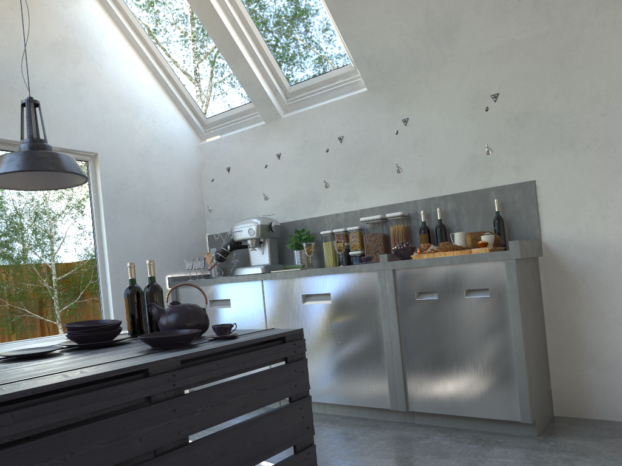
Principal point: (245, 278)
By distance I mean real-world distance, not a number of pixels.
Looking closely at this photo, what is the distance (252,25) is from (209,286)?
6.85ft

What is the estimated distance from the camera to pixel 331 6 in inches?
142

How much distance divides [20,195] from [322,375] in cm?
250

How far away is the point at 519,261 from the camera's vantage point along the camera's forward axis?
2.94 m

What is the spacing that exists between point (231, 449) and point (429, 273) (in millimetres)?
1952

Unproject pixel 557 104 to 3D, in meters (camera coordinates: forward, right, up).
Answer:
(3.21, 1.90, 1.05)

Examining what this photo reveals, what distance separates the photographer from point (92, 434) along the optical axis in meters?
1.38

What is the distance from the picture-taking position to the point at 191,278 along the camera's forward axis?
4850 millimetres

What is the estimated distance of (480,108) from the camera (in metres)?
3.49

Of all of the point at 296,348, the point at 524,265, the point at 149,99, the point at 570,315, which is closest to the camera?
the point at 296,348

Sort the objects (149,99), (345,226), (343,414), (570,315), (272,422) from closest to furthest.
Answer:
(272,422) < (570,315) < (343,414) < (345,226) < (149,99)

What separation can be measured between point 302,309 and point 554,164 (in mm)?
1842

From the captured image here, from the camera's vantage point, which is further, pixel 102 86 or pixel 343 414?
pixel 102 86

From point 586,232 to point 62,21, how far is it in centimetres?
393

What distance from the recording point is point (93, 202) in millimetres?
4258

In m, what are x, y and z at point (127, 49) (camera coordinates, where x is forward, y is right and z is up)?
(4.57, -0.99, 1.97)

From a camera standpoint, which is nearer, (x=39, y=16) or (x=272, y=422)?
(x=272, y=422)

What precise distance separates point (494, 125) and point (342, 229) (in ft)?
4.02

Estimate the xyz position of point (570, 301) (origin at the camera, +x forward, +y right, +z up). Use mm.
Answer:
(3230, 1972, -140)

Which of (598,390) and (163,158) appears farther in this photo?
(163,158)

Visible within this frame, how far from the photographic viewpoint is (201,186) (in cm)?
514

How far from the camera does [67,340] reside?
8.62 feet

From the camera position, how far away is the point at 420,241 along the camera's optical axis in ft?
12.2
